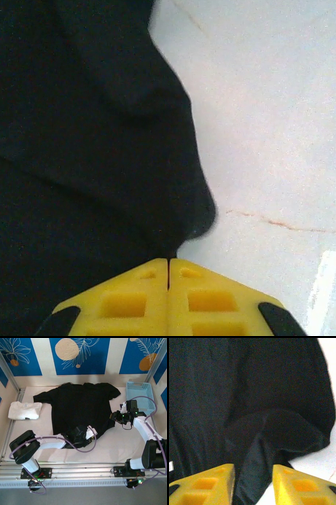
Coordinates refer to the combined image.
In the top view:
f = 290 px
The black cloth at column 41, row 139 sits 6.7 inches from the camera.
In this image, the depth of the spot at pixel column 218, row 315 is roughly 2.3 inches.
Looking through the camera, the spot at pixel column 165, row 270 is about 3.2 inches away.
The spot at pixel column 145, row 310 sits 2.5 inches from the camera.
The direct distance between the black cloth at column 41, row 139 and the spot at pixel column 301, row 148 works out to 6.3 inches.
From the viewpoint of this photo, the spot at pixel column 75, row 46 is 7.2 inches away.
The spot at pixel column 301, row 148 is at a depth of 7.0 inches.
